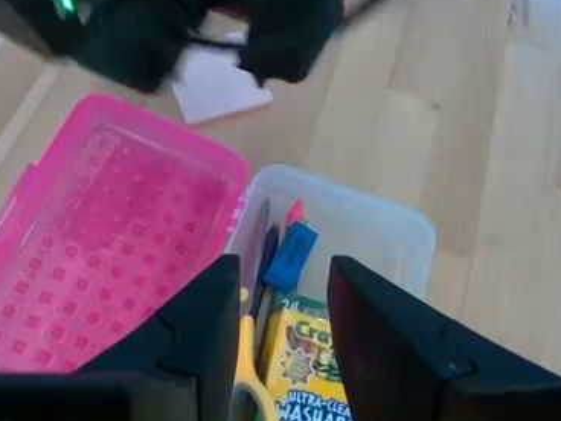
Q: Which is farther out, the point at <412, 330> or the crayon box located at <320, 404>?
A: The crayon box located at <320, 404>.
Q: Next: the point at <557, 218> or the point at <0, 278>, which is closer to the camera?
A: The point at <0, 278>.
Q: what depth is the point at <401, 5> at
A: 474 mm.
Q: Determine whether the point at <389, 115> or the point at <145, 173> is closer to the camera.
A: The point at <145, 173>.
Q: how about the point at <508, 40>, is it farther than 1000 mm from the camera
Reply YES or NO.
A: NO.
